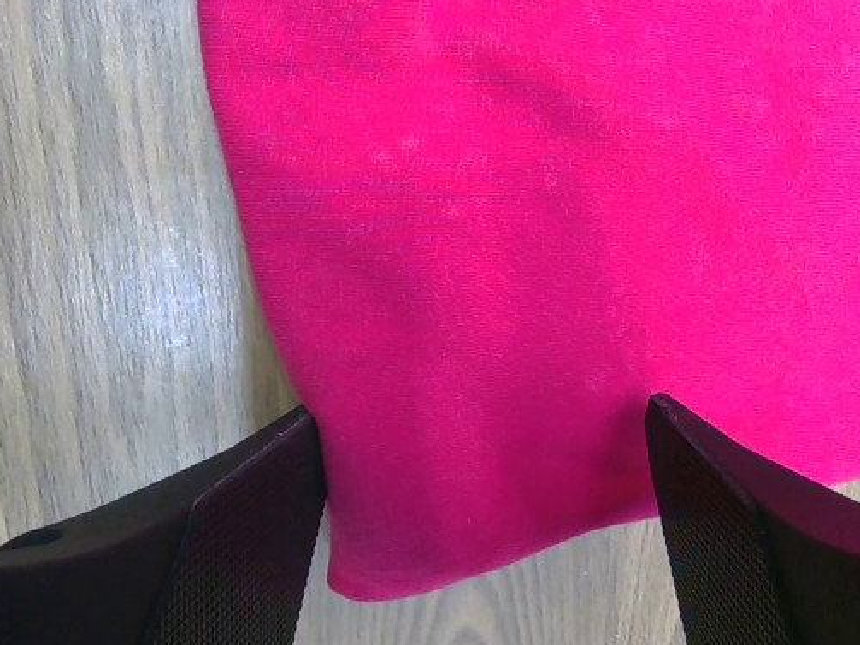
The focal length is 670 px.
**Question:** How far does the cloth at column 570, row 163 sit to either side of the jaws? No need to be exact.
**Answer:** Right 2 cm.

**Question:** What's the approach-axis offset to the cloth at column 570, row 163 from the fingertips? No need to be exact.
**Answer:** Approx. 3 cm.

